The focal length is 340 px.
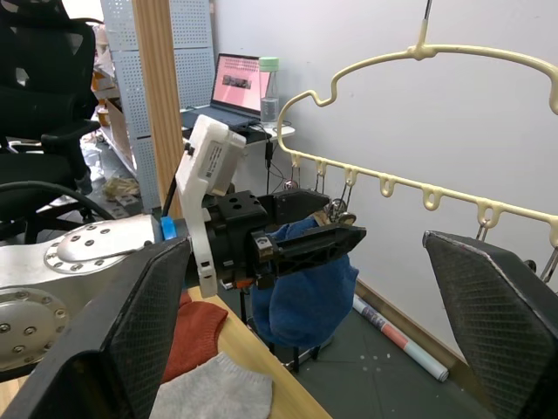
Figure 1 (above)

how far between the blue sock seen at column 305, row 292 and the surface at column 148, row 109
14.1 inches
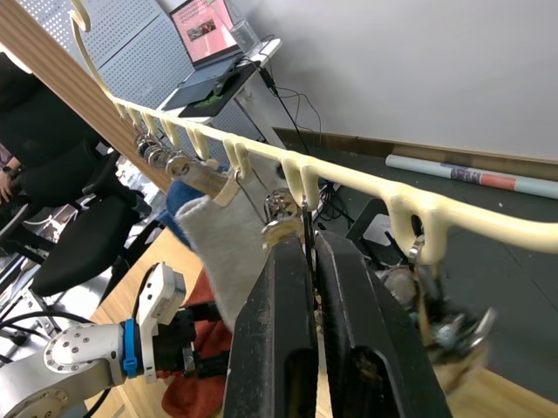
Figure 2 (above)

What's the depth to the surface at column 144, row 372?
12.4 inches
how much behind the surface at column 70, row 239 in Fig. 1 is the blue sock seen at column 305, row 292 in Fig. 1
5.0 inches
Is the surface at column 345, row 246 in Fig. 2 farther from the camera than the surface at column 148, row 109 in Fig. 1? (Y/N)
N
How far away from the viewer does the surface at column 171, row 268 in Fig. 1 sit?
3.6 inches
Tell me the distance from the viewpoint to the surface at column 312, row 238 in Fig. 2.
3.8 inches
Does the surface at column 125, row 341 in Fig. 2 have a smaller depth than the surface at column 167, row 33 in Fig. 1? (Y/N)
Y
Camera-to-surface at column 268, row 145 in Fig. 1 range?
46.2 inches
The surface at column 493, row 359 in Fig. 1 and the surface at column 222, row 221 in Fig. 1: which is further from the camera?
the surface at column 222, row 221 in Fig. 1
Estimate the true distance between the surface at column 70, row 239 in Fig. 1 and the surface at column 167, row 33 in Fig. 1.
14.4 inches
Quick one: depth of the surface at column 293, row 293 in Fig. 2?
2.7 inches
